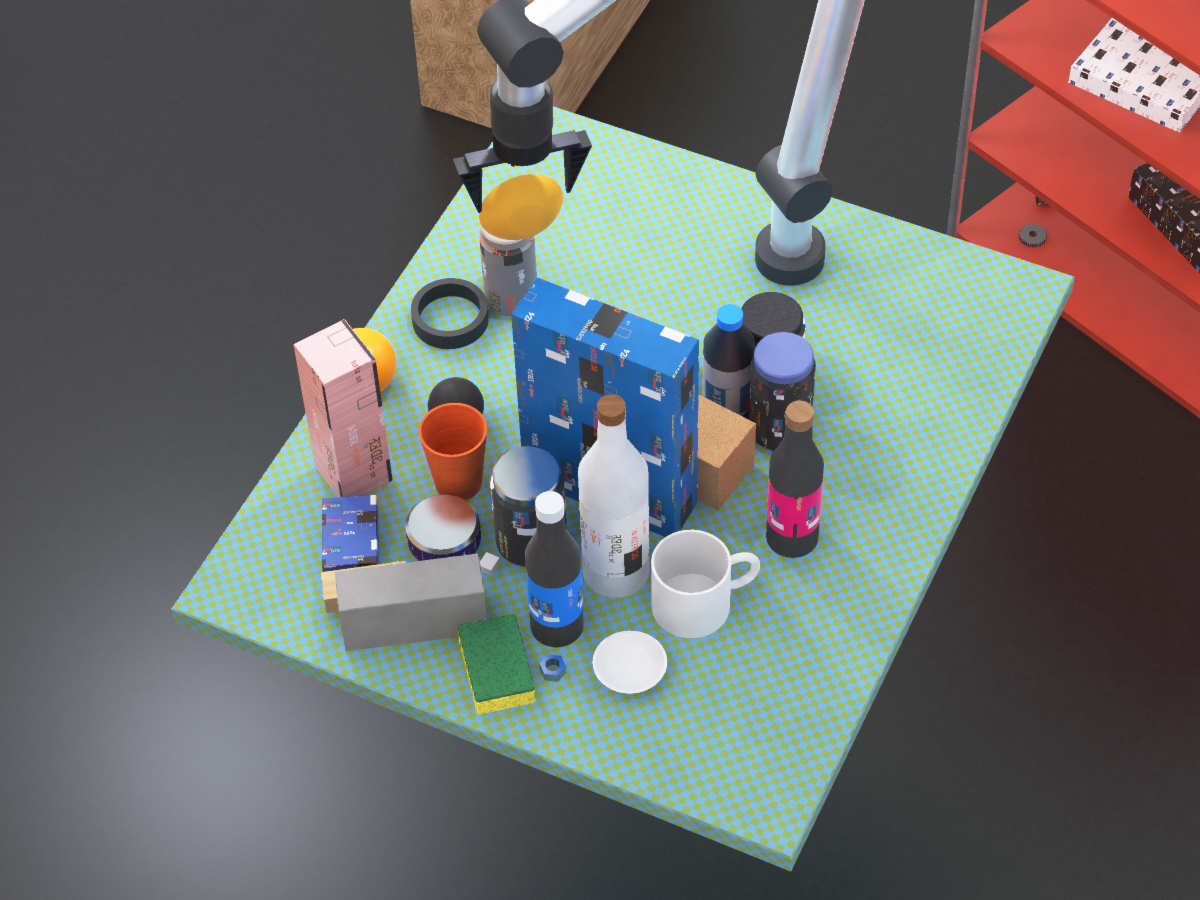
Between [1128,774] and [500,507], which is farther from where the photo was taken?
[1128,774]

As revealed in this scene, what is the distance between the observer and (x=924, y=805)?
3764 mm

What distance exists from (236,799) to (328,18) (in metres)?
1.613

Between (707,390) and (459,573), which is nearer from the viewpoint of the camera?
(459,573)

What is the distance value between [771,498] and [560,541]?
274 millimetres

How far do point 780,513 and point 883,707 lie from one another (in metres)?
0.978

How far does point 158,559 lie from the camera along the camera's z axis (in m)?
4.055

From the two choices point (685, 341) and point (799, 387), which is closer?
point (685, 341)

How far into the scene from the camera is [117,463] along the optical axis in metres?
4.170

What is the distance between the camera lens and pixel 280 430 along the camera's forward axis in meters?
4.203

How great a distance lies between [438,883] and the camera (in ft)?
12.157

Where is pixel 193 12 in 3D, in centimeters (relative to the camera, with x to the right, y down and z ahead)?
(-73.6, -79.2, 479.4)

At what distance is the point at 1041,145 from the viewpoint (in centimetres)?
422.4

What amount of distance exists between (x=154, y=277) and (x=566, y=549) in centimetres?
176.9

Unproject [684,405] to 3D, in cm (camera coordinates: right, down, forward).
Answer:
(9.2, -4.8, 287.6)

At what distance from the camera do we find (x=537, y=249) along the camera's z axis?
10.877 ft

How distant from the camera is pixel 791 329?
10.127ft

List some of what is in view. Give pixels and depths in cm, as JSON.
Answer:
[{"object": "bottle", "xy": [554, 576], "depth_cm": 284.3}, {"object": "jar", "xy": [506, 270], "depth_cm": 317.6}]
